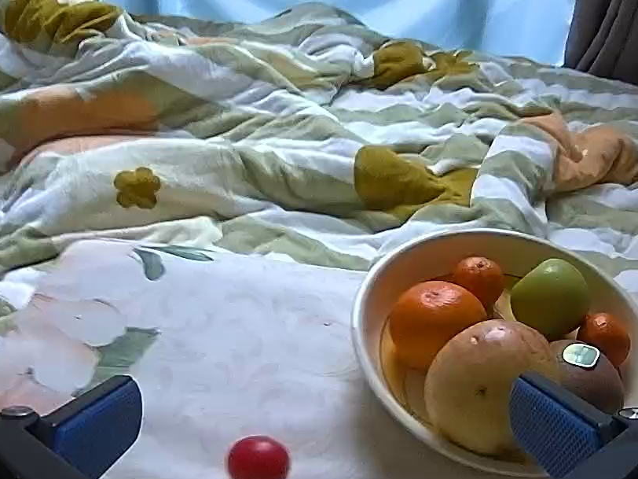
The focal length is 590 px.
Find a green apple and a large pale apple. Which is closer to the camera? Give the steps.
Green apple: pixel (552, 296), depth ≈ 33.9 cm
Large pale apple: pixel (470, 377), depth ≈ 26.0 cm
Depths: 26.0 < 33.9
Closer: large pale apple
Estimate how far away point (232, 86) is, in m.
0.92
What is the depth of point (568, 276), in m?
0.34
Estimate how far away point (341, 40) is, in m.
1.14
